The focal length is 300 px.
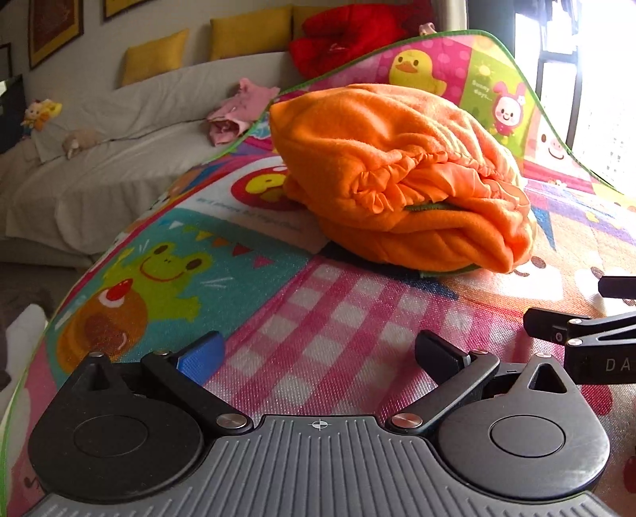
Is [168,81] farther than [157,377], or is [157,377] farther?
[168,81]

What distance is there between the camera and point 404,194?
0.517ft

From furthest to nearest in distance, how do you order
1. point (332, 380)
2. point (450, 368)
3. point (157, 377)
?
point (332, 380)
point (450, 368)
point (157, 377)

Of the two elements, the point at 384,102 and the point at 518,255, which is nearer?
the point at 518,255

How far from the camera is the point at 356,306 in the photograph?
177mm

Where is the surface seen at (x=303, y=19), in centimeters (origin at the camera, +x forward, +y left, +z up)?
(98.9, 6.4, 107.3)

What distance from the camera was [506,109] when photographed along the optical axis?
1.596ft

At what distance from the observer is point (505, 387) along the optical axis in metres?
0.080

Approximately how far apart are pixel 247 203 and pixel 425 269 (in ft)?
0.617

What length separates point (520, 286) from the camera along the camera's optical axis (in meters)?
0.182

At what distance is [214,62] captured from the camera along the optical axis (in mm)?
1041

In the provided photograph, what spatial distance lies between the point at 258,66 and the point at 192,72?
32.3cm

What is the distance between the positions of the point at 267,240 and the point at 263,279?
4.6cm

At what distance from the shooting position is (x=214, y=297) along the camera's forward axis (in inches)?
7.30

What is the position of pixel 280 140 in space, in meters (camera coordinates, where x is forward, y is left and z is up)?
(0.203, 0.028, 0.088)

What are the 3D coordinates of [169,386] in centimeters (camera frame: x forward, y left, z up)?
(7.2, 4.2, -3.5)

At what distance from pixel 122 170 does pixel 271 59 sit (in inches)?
29.30

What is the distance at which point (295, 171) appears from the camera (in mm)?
185

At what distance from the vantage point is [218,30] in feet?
3.345

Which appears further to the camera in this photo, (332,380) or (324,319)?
(324,319)

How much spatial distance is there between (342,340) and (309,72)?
107.1 centimetres

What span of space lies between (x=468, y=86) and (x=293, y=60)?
2.504ft

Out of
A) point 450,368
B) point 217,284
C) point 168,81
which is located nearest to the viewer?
point 450,368
